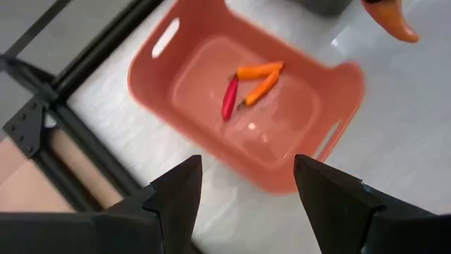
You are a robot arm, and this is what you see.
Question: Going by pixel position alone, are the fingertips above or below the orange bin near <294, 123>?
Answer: The fingertips appear below the orange bin near <294, 123> in the photo.

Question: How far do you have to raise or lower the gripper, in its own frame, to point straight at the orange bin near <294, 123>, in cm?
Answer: It's 3.3cm down in the gripper's frame.

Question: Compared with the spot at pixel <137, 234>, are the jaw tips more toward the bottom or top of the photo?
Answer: The jaw tips are nearer the top of the photo than the spot at pixel <137, 234>.

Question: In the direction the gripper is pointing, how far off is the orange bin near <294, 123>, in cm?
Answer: 16.7cm from the fingertips.

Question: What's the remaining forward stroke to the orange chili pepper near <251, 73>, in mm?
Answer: 191mm ahead.

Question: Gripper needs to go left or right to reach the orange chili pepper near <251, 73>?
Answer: Right, I think.

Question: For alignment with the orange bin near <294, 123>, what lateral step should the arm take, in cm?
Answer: Close to 7.1cm right.

